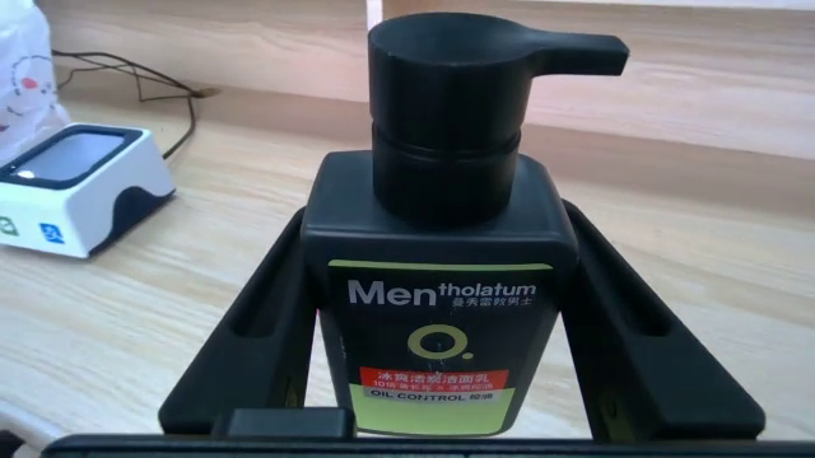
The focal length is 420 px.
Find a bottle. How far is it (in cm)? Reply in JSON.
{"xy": [439, 243], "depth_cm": 8.7}
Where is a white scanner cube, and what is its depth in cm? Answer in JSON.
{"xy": [85, 185], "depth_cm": 31.7}
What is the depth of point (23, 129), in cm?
41.8
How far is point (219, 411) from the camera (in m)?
0.064
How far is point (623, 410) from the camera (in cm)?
7.5
